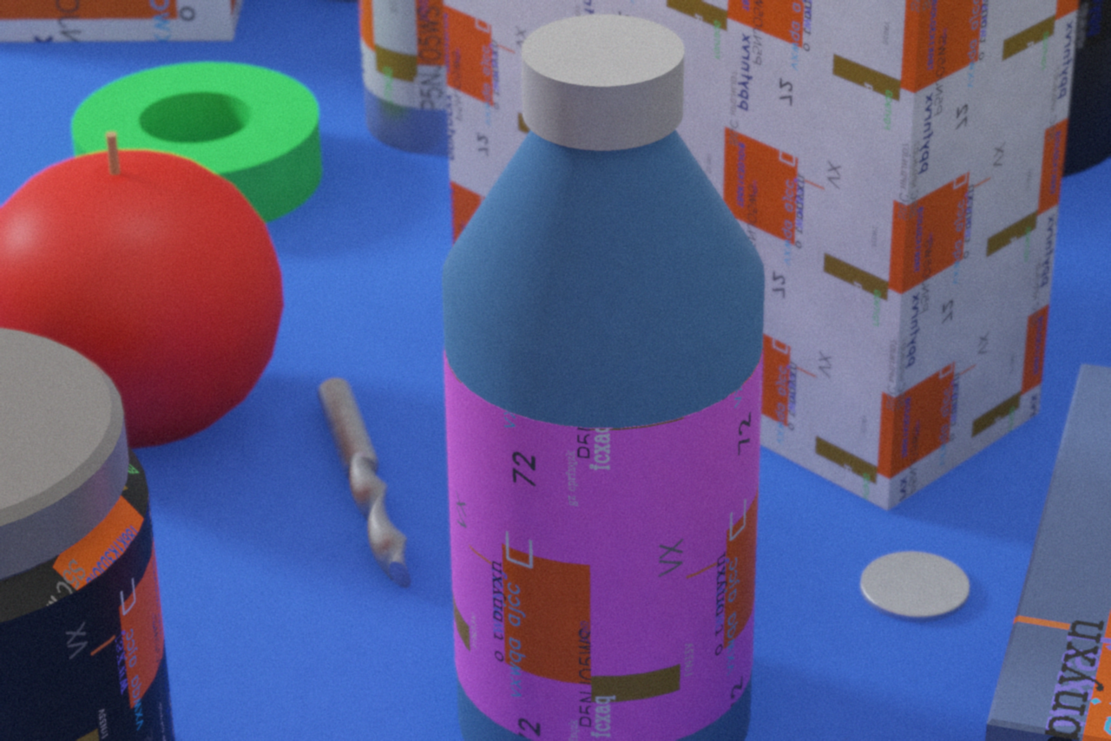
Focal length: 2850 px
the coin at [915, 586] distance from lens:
63.9 centimeters
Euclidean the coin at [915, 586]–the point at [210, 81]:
28.6 centimeters
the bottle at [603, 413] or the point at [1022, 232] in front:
the bottle at [603, 413]
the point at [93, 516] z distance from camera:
51.9 centimeters
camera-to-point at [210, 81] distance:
81.8 centimeters
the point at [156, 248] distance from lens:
65.3 centimeters
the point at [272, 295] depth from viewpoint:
67.6 centimeters
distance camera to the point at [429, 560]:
65.2 centimeters
